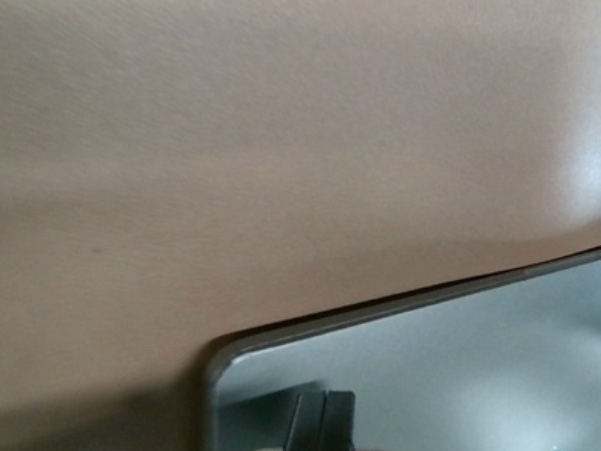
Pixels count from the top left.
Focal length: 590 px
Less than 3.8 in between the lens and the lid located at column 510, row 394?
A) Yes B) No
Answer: B) No
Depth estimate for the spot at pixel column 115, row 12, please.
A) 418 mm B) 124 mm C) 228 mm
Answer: B) 124 mm
